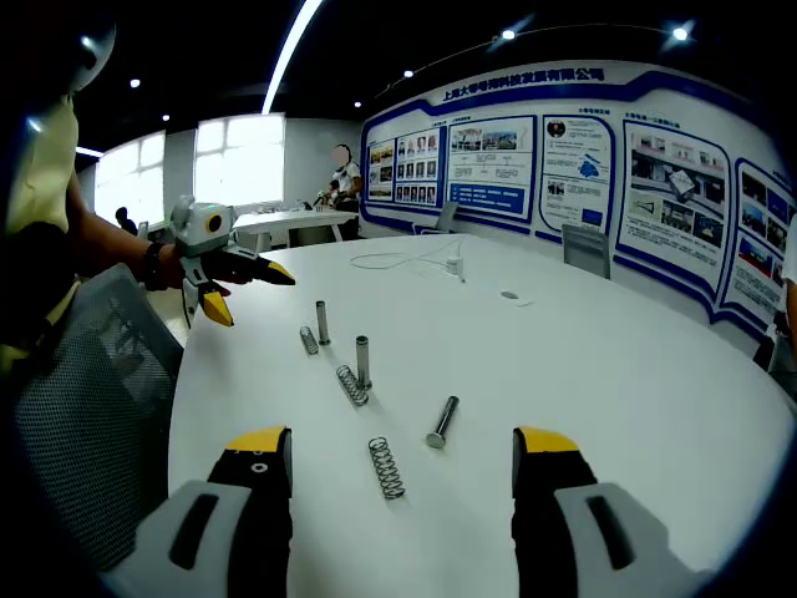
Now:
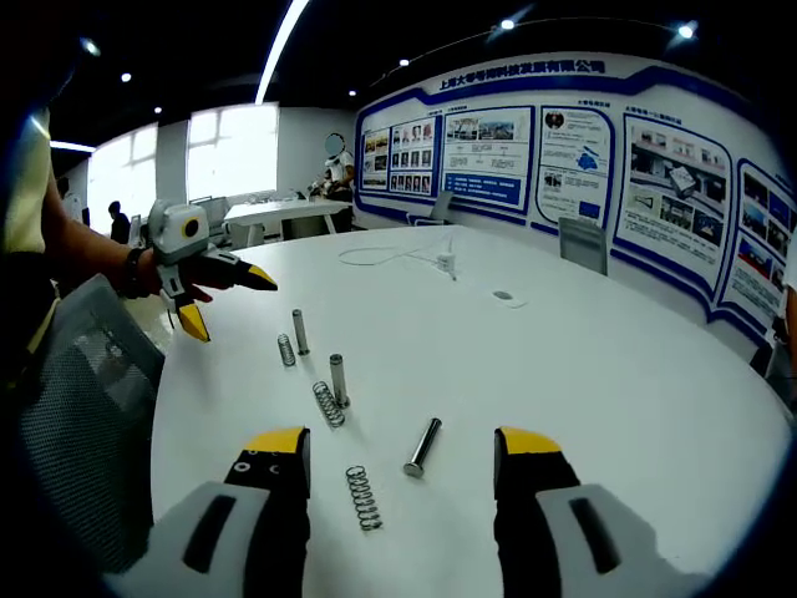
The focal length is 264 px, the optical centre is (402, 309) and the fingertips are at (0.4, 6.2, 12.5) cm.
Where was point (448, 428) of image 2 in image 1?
[463, 409]
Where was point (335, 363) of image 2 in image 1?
[361, 343]
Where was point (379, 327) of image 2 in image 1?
[394, 321]
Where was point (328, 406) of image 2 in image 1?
[351, 388]
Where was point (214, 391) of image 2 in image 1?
[233, 379]
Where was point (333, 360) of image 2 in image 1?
[359, 341]
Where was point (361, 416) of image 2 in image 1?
[382, 398]
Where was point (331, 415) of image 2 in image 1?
[355, 395]
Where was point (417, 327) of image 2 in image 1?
[430, 321]
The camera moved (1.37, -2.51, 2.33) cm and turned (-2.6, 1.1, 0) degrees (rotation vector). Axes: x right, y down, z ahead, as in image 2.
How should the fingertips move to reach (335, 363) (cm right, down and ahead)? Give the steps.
In image 1: (361, 343)
Lens distortion: small
Corrected for the turn = (361, 343) rotated by (2.6, -1.1, 0) degrees = (356, 331)
Disparity in y = 331 − 363 = -32 px
Pixels from centre = 331 − 309 = 22 px
Depth = (focal length × move down − pixels from centre × move ahead) / disparity = (264 × (-2.51) − 22 × 2.33) / (-32) = (-662.64 − 51.26) / (-32) = -713.9 / (-32) = 22.3 cm
Right of the camera ≈ -5.9 cm
Down from the camera ≈ 4.7 cm
From the fingertips = (right, down, depth) − fingertips = (-5.9, 4.7, 22.3) − (0.4, 6.2, 12.5) = (-6.3, -1.5, 9.8) cm
Between the fingers? no
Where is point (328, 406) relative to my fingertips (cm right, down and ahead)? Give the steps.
In image 1: (351, 388)
Lens distortion: too large to triangulate
Depth ≈ 22.5 cm
Right of the camera ≈ -6.9 cm
Down from the camera ≈ 9.0 cm
From the fingertips = (right, down, depth) − fingertips = (-6.9, 9.0, 22.5) − (0.4, 6.2, 12.5) = (-7.3, 2.8, 10.0) cm
Between the fingers? no
